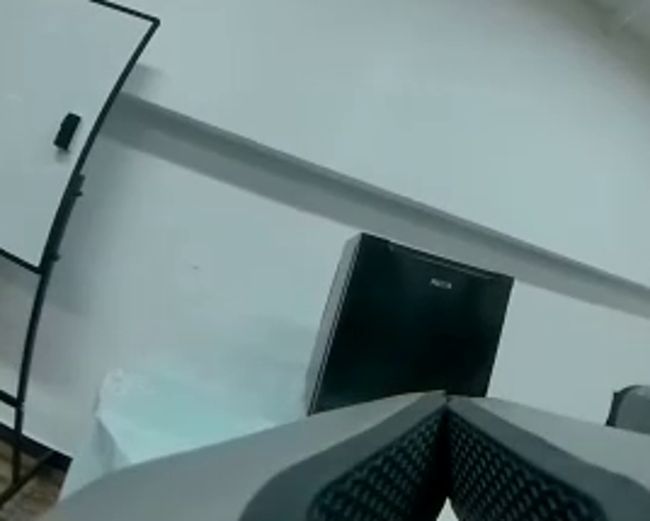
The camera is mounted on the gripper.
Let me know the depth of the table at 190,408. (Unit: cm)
About 81 centimeters.
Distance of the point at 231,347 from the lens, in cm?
About 141 centimeters.
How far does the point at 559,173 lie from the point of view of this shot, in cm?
About 138 centimeters.
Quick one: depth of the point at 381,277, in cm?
About 80 centimeters.
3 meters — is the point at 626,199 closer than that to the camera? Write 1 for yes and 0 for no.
1
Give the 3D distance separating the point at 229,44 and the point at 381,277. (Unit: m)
About 1.08 meters.
